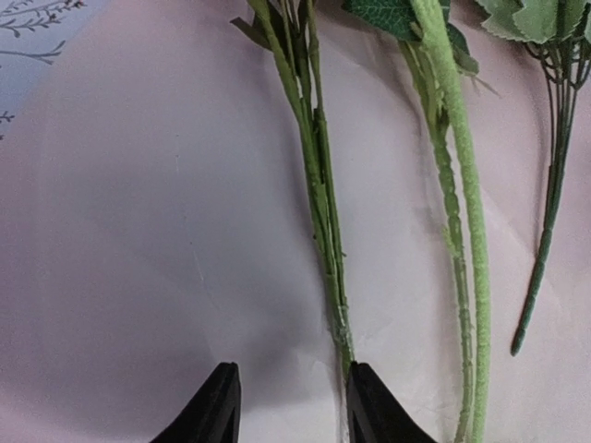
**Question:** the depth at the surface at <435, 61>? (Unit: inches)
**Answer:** about 3.7 inches

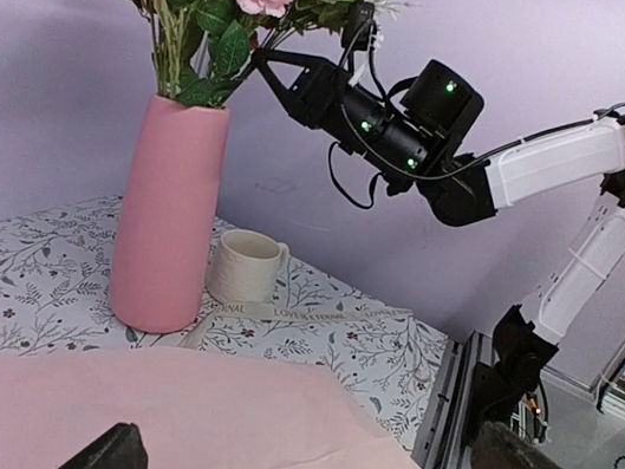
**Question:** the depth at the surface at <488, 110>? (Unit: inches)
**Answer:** about 24.5 inches

